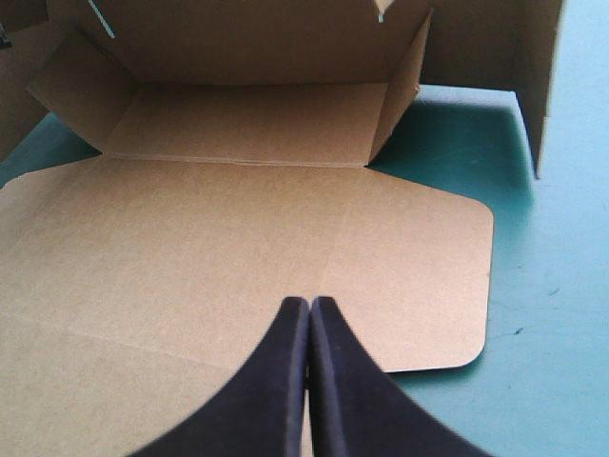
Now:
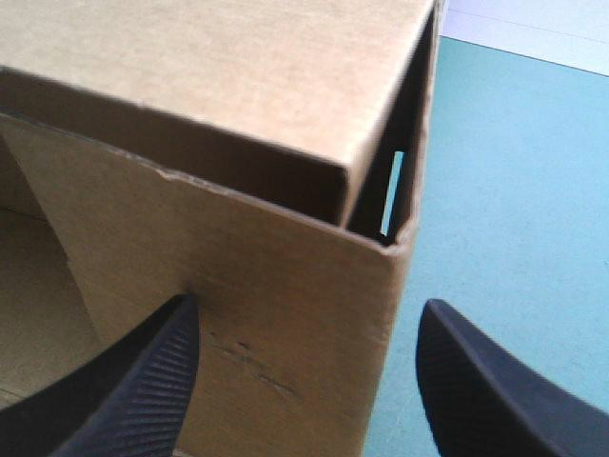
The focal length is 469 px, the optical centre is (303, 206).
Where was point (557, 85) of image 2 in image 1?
out of view
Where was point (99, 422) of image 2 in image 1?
on the gripper
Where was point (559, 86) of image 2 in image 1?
out of view
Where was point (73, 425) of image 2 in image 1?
on the gripper
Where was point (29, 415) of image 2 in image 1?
on the gripper
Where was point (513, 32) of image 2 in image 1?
out of view
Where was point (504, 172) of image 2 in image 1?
out of view
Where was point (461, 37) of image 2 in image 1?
out of view
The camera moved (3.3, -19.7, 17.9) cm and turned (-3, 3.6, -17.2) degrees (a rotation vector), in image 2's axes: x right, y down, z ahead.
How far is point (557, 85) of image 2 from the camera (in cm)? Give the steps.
Same point in image 1: out of view, so can't triangulate
Estimated depth ≈ 42.8 cm
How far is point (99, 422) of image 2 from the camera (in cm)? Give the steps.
Same point in image 1: it moves with the camera, so can't triangulate
Estimated depth ≈ 6.7 cm
